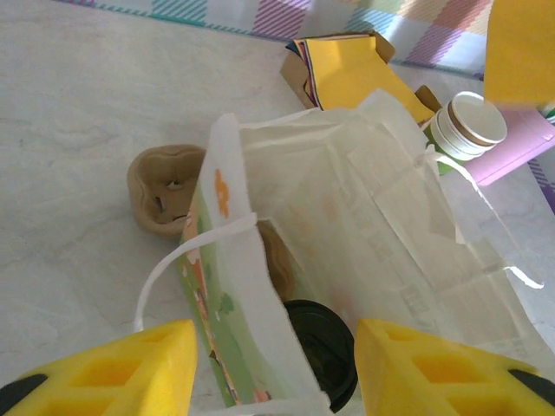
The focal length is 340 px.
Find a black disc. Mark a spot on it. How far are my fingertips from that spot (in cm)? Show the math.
Where the fingertips would meet: pixel (275, 338), depth ≈ 9.3 cm
Black disc: pixel (325, 347), depth ≈ 25.8 cm
Ahead = object depth - fingertip depth = 25.8 - 9.3 = 16.5 cm
Right of the fingertips ≈ 4.0 cm
Down from the fingertips ≈ 7.0 cm
Distance = sqrt(ahead^2 + right^2 + down^2) = sqrt(16.5^2 + 4.0^2 + 7.0^2) = 18.4 cm
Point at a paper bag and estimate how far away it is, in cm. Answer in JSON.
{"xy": [399, 217], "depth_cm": 23.4}
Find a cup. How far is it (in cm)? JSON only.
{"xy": [466, 128], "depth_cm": 44.1}
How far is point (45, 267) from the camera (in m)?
0.35
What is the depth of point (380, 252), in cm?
25.9
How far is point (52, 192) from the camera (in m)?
0.38
